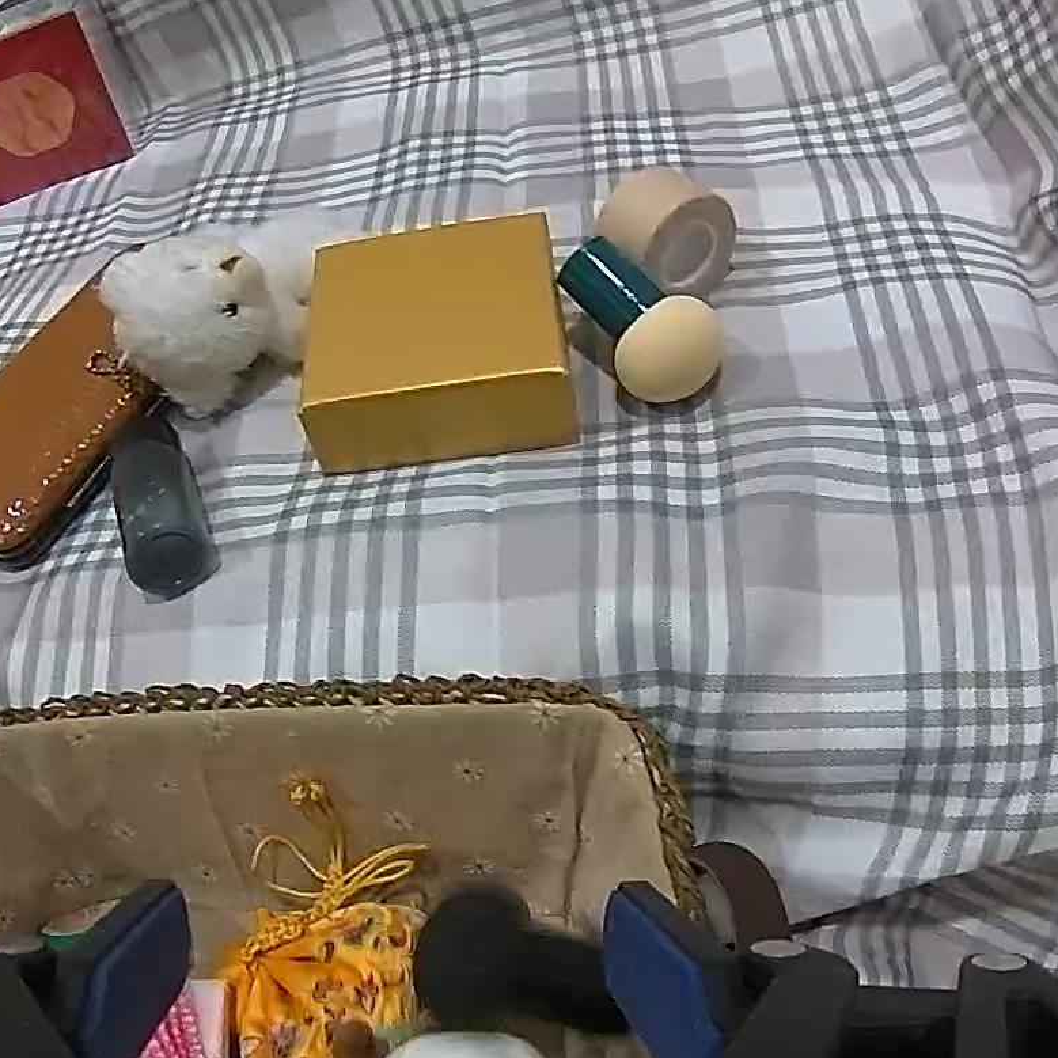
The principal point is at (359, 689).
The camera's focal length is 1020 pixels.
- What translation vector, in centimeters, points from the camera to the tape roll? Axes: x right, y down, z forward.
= [8.7, -14.0, 30.5]
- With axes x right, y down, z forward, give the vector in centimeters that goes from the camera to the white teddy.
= [-7.0, -11.4, 32.4]
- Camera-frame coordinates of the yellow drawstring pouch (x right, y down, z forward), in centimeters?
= [-2.2, 10.8, 26.9]
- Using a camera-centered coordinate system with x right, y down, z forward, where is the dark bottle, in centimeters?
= [-7.4, -4.3, 30.4]
